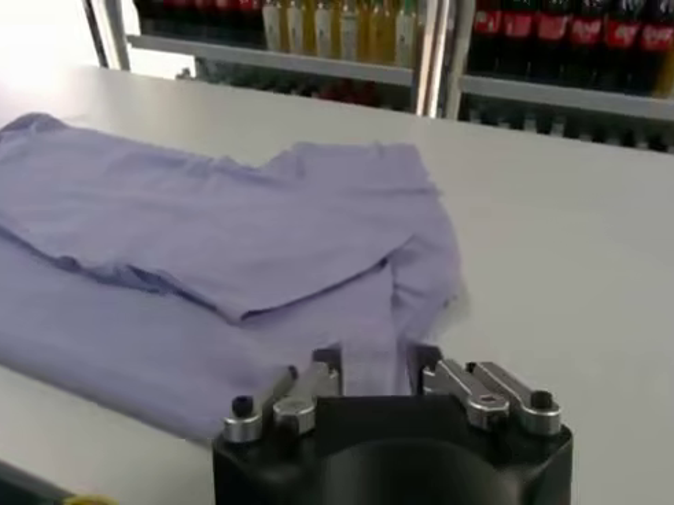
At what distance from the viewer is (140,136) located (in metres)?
0.59

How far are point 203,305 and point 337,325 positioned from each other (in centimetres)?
9.9

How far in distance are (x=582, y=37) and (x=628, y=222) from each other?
0.73 meters

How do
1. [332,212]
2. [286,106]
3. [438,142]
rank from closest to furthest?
[332,212], [438,142], [286,106]

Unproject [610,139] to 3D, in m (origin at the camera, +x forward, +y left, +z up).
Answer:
(1.145, -0.715, 0.296)

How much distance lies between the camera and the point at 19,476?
0.25 metres

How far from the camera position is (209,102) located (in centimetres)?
70.3

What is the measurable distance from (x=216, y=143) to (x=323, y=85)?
0.95 meters

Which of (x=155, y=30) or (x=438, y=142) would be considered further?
(x=155, y=30)

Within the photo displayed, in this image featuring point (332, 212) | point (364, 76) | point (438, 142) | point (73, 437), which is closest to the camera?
point (73, 437)

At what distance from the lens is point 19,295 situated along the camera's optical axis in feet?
1.15

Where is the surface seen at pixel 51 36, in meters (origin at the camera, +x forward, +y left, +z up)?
(2.339, 1.405, 1.066)

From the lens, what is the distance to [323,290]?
13.81 inches

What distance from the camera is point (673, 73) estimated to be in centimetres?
92.7

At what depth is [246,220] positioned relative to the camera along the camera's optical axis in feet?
1.41

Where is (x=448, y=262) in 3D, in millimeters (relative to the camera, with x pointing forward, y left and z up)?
(381, -95, -9)

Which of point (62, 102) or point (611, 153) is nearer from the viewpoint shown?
point (611, 153)

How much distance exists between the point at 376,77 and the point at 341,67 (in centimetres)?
9.7

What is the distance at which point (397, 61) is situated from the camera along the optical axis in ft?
3.72

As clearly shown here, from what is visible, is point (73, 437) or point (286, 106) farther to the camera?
point (286, 106)

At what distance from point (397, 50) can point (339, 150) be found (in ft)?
2.30

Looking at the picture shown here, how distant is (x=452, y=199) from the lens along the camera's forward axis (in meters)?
0.47

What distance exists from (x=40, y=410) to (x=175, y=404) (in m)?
0.08
